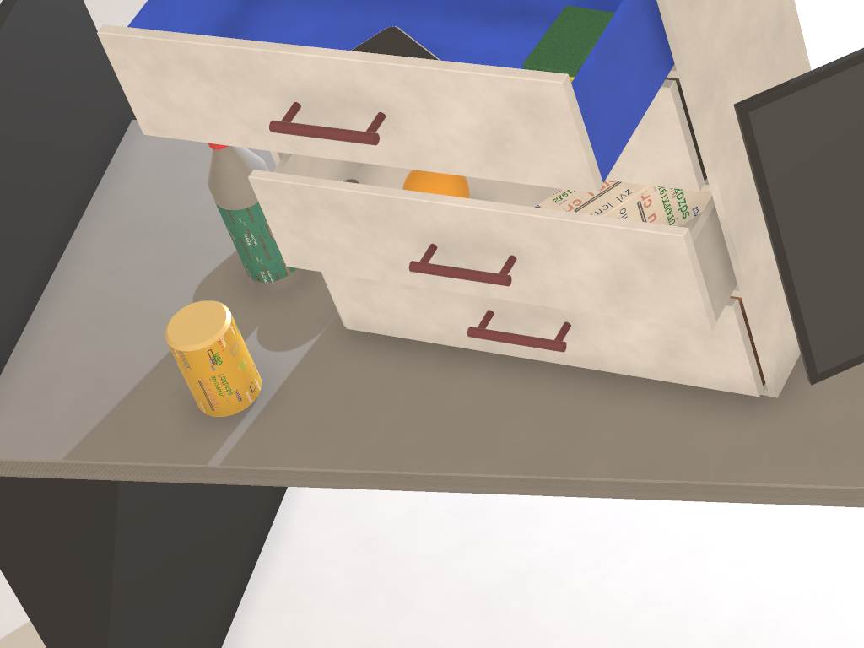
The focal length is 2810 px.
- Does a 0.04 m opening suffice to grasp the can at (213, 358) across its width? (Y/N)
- N.
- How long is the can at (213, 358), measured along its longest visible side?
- 0.13 m.
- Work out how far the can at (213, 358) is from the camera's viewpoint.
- 2.94 m.
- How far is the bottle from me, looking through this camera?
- 3.05 m.
